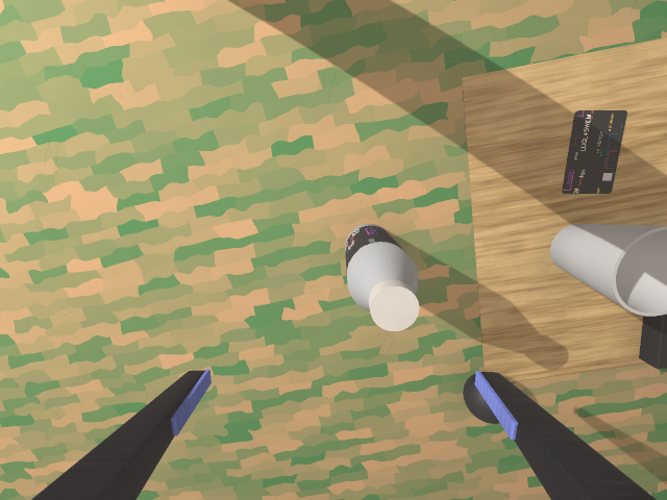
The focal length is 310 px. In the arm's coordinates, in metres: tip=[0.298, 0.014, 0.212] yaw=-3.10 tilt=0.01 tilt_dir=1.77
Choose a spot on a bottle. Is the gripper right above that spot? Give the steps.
Bottle: pixel (377, 270)
Spot straight below the gripper: (340, 237)
Error right in the image ≈ 0.025 m
Error up in the image ≈ 0.005 m, ignoring height (the point only appears below the landing spot because of the viewpoint)
Image right, in the arm's axes = (cos(yaw), sin(yaw)) = (cos(-3.10), sin(-3.10)) = (-0.999, -0.042)
Image up, in the arm's axes = (-sin(yaw), cos(yaw)) = (0.042, -0.999)
Move = error right × image right + error up × image up = 0.025 × (-0.999, -0.042) + 0.005 × (0.042, -0.999) = (-0.025, -0.006) m
Target = tip + move = (0.298, 0.014) + (-0.025, -0.006) = (0.273, 0.008) m
Length of the move = √((-0.025)² + (-0.006)²) = 0.026 m
Lined up (within 0.02 m)? 0.026 ≥ 0.02, so no
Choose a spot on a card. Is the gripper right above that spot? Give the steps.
Card: pixel (593, 151)
Spot straight below the gripper: (340, 237)
Error right in the image ≈ 0.273 m
Error up in the image ≈ 0.093 m
Image right, in the arm's axes = (cos(yaw), sin(yaw)) = (cos(-3.10), sin(-3.10)) = (-0.999, -0.042)
Image up, in the arm's axes = (-sin(yaw), cos(yaw)) = (0.042, -0.999)
Move = error right × image right + error up × image up = 0.273 × (-0.999, -0.042) + 0.093 × (0.042, -0.999) = (-0.269, -0.104) m
Target = tip + move = (0.298, 0.014) + (-0.269, -0.104) = (0.029, -0.090) m
Length of the move = √((-0.269)² + (-0.104)²) = 0.288 m
Lined up (within 0.02 m)? 0.288 ≥ 0.02, so no
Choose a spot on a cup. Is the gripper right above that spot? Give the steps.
Cup: pixel (603, 255)
Spot straight below the gripper: (340, 237)
Error right in the image ≈ 0.235 m
Error up in the image ≈ -0.003 m
Image right, in the arm's axes = (cos(yaw), sin(yaw)) = (cos(-3.10), sin(-3.10)) = (-0.999, -0.042)
Image up, in the arm's axes = (-sin(yaw), cos(yaw)) = (0.042, -0.999)
Move = error right × image right + error up × image up = 0.235 × (-0.999, -0.042) + (-0.003) × (0.042, -0.999) = (-0.235, -0.007) m
Target = tip + move = (0.298, 0.014) + (-0.235, -0.007) = (0.063, 0.007) m
Length of the move = √((-0.235)² + (-0.007)²) = 0.235 m
Lined up (within 0.02 m)? 0.235 ≥ 0.02, so no
